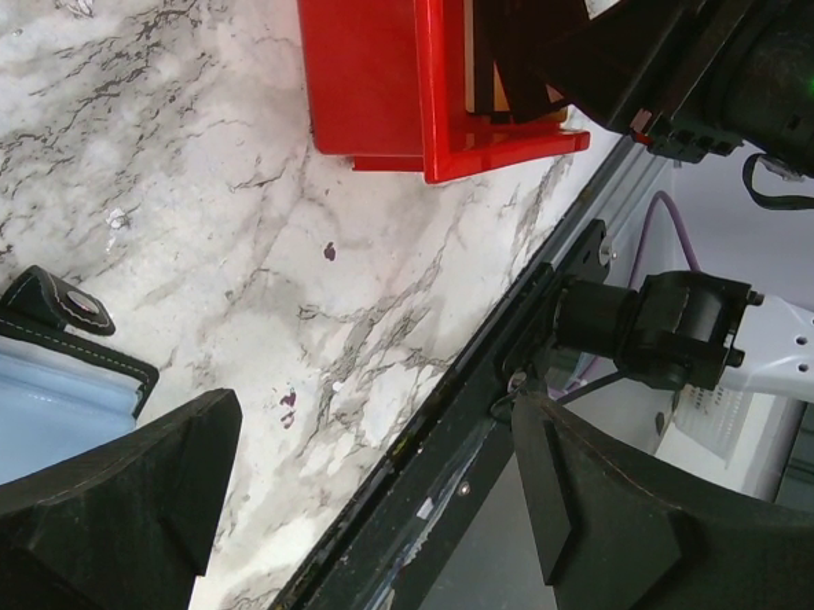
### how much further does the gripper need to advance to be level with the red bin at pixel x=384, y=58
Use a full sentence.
The remaining forward travel before the fingers are even with the red bin at pixel x=384, y=58 is 0.136 meters.

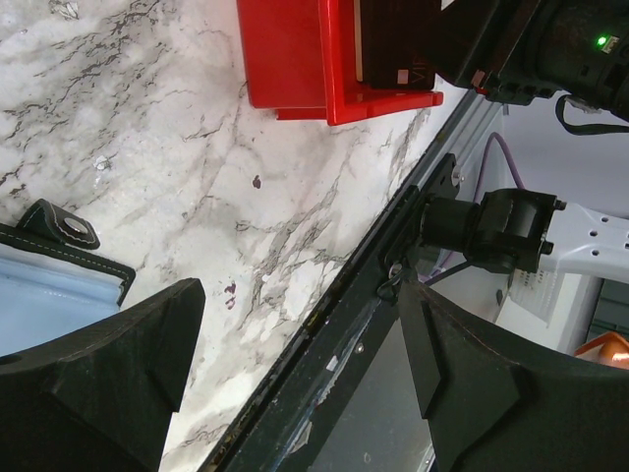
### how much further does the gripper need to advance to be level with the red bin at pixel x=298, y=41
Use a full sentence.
The remaining forward travel before the fingers are even with the red bin at pixel x=298, y=41 is 0.142 meters.

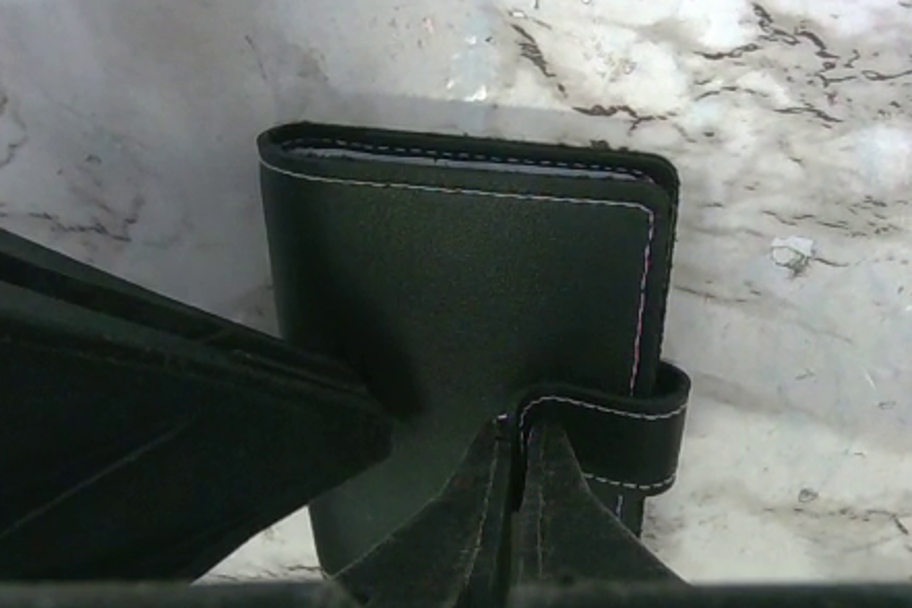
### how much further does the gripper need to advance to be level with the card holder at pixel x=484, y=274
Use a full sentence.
The remaining forward travel before the fingers are even with the card holder at pixel x=484, y=274 is 0.017 meters.

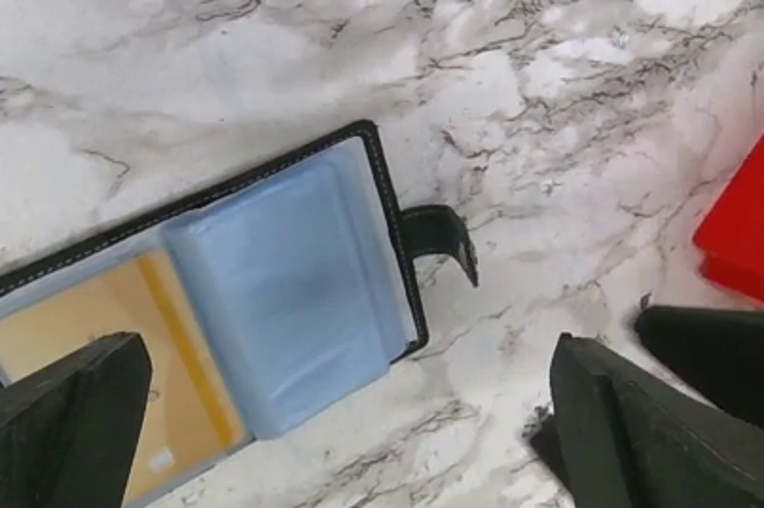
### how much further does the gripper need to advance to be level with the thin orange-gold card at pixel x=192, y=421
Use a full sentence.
The remaining forward travel before the fingers are even with the thin orange-gold card at pixel x=192, y=421 is 0.046 meters.

